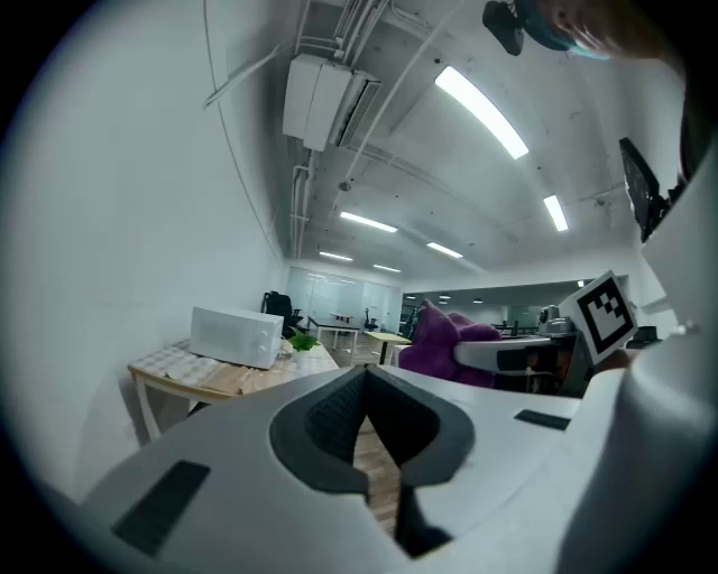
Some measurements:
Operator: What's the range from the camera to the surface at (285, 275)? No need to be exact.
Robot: I'd say 5.8 meters.
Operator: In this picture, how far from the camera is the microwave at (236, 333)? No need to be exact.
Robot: Roughly 0.7 meters.
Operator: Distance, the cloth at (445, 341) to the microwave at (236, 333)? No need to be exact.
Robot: About 0.9 meters, straight-line.
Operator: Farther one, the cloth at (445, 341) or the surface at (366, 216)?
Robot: The surface at (366, 216) is farther.
